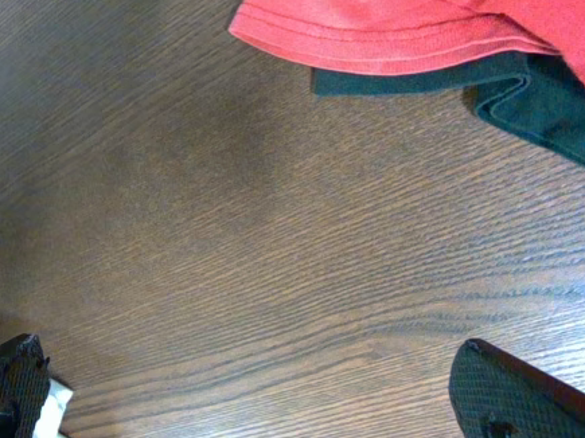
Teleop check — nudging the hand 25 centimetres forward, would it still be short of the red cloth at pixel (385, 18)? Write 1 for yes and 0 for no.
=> 0
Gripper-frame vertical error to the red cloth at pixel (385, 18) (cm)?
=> Go 6.4 centimetres up.
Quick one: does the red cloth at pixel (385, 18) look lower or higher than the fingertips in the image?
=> The red cloth at pixel (385, 18) is higher in the image.
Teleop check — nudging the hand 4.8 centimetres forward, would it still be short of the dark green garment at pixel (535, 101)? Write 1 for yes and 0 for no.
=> 1
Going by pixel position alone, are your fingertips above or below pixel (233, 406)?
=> In the photo, the fingertips are above pixel (233, 406).
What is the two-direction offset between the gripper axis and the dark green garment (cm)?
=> Adjust 12.3 centimetres right and 3.2 centimetres up.
